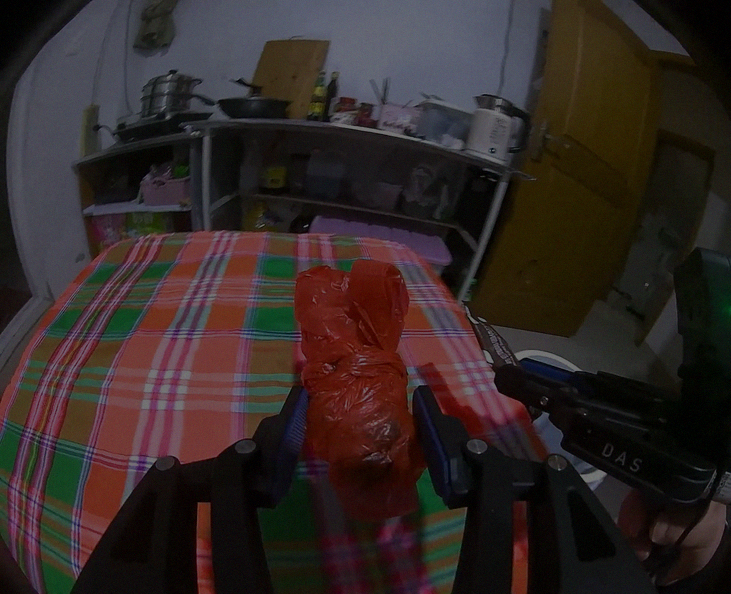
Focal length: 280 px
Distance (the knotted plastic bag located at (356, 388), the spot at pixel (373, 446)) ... 1.0 inches
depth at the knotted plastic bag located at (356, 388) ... 4.3 inches
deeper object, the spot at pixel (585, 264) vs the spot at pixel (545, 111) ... the spot at pixel (585, 264)
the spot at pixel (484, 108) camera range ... 25.4 inches
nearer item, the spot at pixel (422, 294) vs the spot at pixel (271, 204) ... the spot at pixel (422, 294)
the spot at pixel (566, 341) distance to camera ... 52.0 inches
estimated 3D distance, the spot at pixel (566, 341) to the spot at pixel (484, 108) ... 52.0 inches
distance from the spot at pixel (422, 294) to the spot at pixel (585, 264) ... 49.6 inches
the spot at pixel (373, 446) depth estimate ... 3.7 inches
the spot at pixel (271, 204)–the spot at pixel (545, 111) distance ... 48.6 inches
